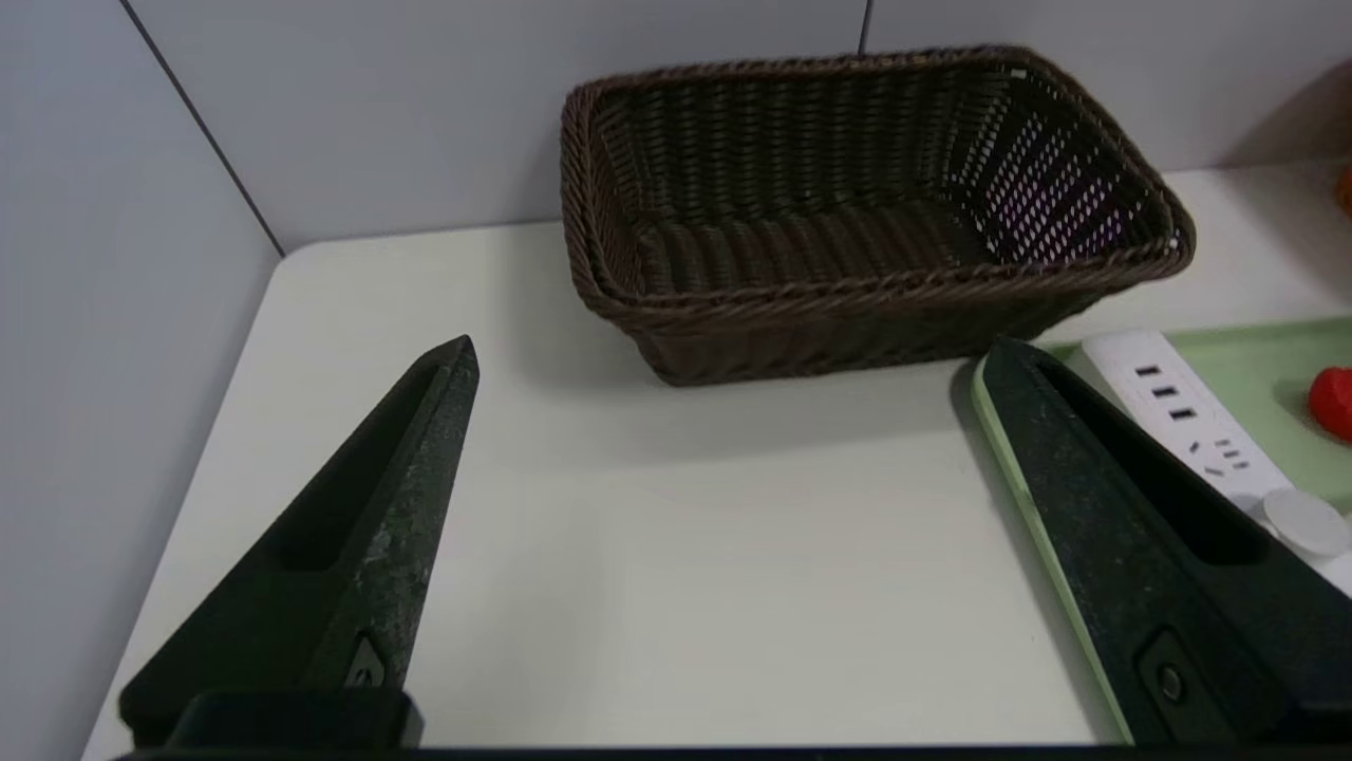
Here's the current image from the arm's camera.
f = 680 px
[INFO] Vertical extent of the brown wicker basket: 4.1 inches
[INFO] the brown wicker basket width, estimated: 7.4 inches
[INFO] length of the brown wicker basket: 11.7 inches
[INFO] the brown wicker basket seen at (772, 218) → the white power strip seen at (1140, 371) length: 9.3 inches
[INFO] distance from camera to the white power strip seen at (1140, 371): 13.7 inches
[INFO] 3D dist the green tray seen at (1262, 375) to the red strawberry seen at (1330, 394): 1.2 inches
